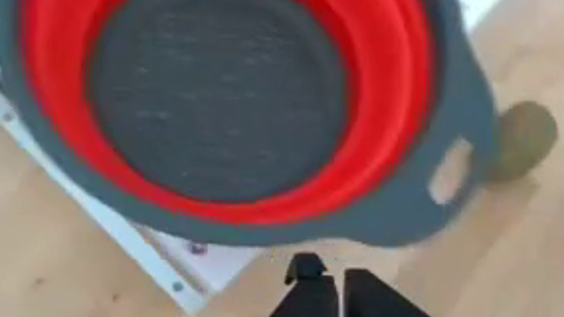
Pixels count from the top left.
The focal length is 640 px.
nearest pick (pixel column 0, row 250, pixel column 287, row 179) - pixel column 287, row 179
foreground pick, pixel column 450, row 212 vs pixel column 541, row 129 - pixel column 450, row 212
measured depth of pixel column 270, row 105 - 0.308 metres
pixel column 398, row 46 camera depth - 0.312 metres
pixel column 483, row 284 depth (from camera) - 0.490 metres
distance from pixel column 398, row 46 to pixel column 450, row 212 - 0.092 metres
